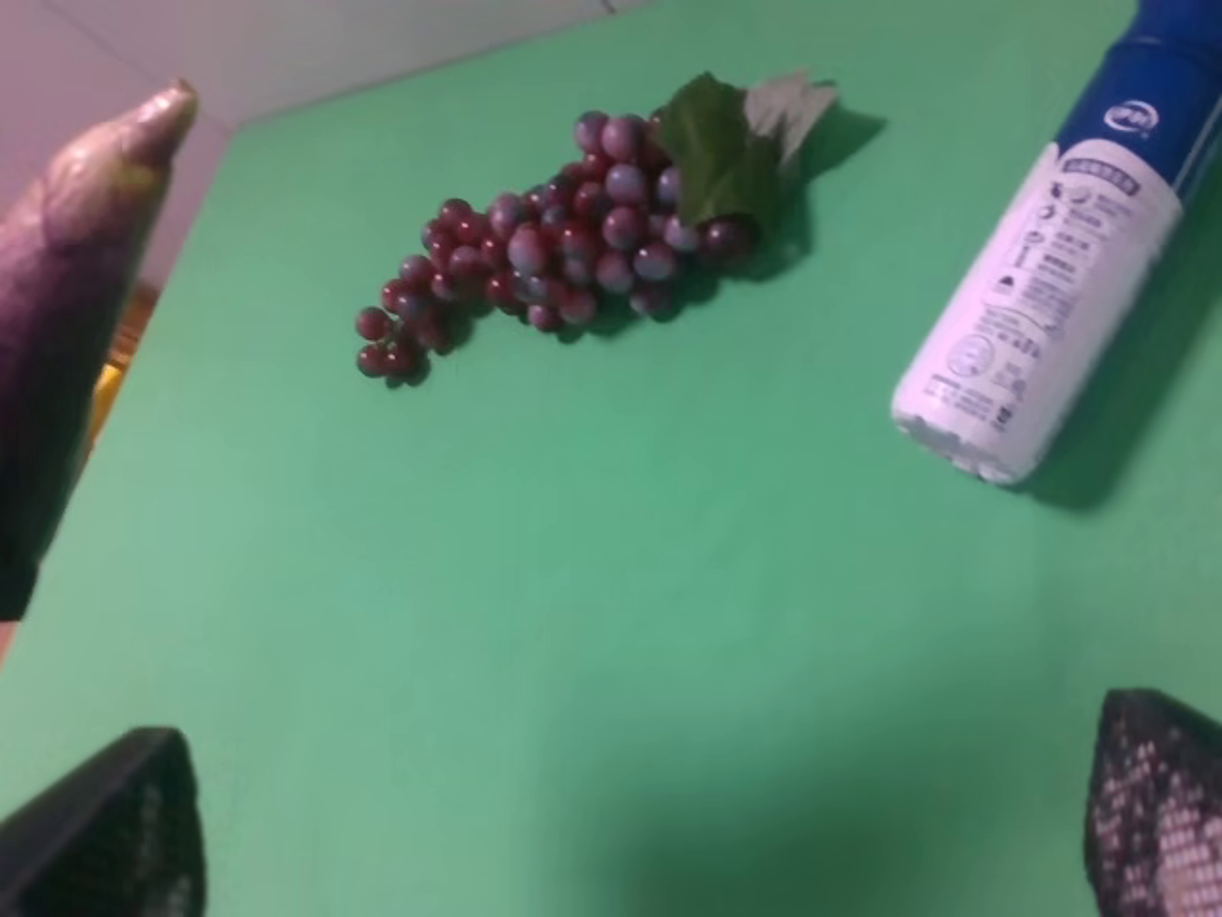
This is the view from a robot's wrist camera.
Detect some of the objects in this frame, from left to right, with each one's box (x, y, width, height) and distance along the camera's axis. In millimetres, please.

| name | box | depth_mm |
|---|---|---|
| purple grape bunch | [355, 111, 401, 267] | 506 |
| white and blue bottle | [892, 0, 330, 485] | 349 |

